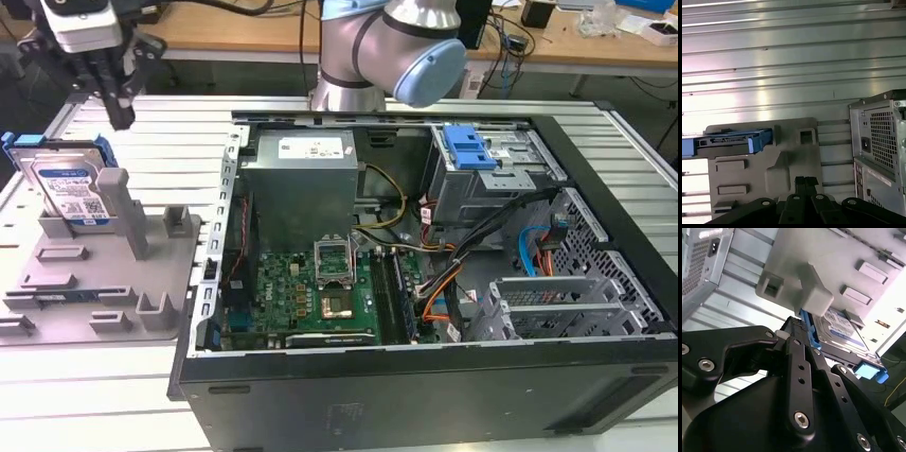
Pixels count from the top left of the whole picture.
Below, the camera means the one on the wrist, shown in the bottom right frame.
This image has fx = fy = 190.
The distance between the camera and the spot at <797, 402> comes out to 2.7 inches.
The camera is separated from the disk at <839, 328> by 11.2 inches.
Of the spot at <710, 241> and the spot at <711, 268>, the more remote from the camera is the spot at <711, 268>.
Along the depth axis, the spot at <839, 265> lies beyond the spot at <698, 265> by 3.4 inches.
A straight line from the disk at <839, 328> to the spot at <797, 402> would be 9.0 inches long.
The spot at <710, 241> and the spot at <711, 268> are 2.4 inches apart.
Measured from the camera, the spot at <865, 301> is 13.7 inches away.
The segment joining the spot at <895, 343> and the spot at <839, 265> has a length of 50.9 inches.
